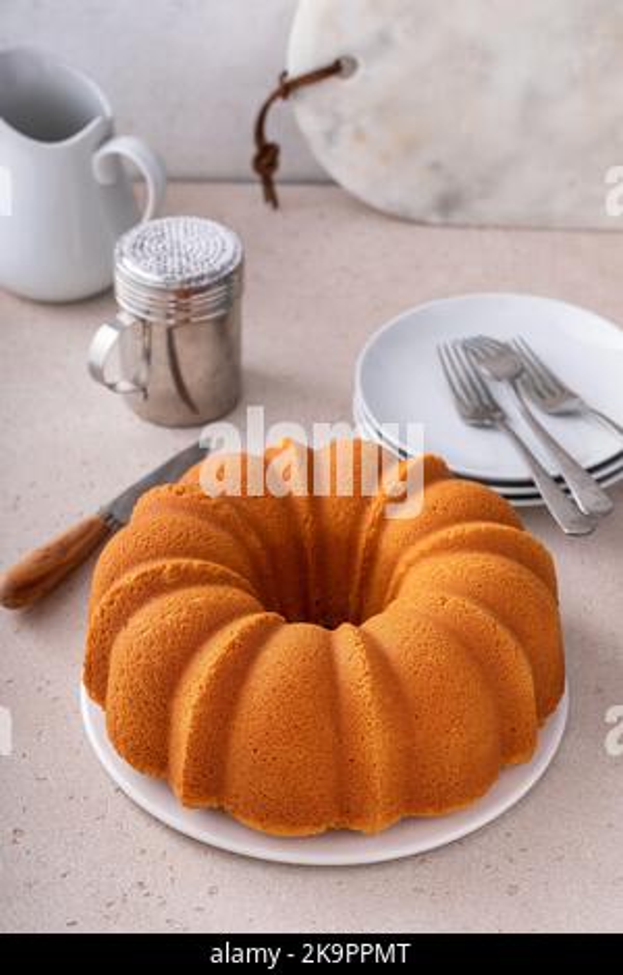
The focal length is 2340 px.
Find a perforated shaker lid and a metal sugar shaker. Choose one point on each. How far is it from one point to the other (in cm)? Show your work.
Perforated shaker lid: at (179, 254), depth: about 137.8 cm
Metal sugar shaker: at (175, 322), depth: about 136.8 cm
Difference across the image: about 4.1 cm
Depth difference = 137.8 - 136.8 = 1.0 cm
Straight-line distance = sqrt(difference across the image^2 + depth difference^2) = sqrt(4.1^2 + 1.0^2) = 4.2 cm
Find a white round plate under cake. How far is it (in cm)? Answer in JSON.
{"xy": [331, 841], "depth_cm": 115.2}
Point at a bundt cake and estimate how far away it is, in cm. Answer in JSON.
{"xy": [322, 646], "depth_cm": 115.2}
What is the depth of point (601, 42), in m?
1.543
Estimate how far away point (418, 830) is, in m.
1.158
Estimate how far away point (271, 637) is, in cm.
115.8
